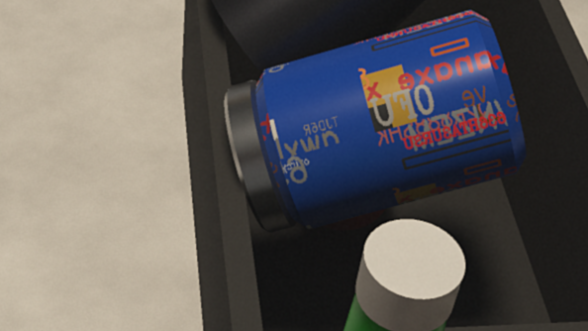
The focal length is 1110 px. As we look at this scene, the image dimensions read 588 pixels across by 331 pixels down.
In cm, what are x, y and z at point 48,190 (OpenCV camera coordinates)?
(-14.1, 1.4, 63.8)

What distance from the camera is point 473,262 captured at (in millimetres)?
630

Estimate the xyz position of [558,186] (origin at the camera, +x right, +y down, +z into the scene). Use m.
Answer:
(0.140, 0.011, 0.591)

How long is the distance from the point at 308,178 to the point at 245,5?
0.354ft

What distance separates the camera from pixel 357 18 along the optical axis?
54.3 cm

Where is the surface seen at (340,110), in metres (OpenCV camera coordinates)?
(0.020, -0.023, 0.475)

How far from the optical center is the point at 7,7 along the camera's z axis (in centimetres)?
74.8

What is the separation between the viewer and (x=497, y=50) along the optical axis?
1.556 ft

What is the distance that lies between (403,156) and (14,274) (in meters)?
0.238

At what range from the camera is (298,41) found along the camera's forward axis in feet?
1.774

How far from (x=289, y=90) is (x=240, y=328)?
10.9 centimetres

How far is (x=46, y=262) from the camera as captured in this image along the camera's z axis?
603mm

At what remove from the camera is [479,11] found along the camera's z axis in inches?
27.33

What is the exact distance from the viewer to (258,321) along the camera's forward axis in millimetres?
442

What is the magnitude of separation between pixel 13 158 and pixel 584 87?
0.326 meters

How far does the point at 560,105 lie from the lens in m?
0.586
